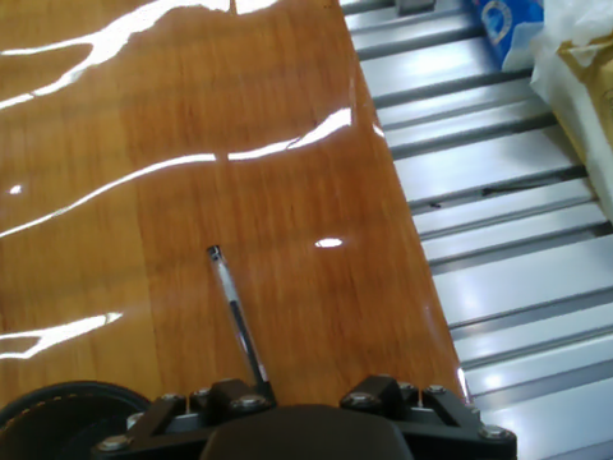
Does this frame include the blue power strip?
Nope
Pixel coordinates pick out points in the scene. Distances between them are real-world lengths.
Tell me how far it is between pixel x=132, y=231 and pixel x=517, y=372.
Approximately 9.5 inches
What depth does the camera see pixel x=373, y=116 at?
Approximately 15.0 inches
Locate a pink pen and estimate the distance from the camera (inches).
Pink pen not found
